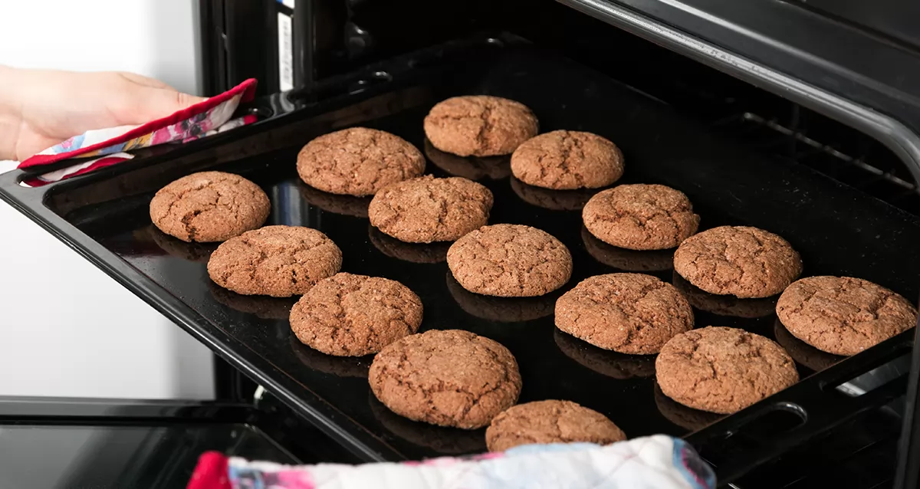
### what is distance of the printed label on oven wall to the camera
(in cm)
About 105.5 cm.

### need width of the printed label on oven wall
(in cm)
About 1.0 cm.

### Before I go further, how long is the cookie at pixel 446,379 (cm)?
About 7.4 cm.

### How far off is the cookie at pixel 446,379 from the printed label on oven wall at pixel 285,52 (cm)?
About 34.2 cm.

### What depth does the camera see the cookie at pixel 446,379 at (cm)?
About 79.3 cm.

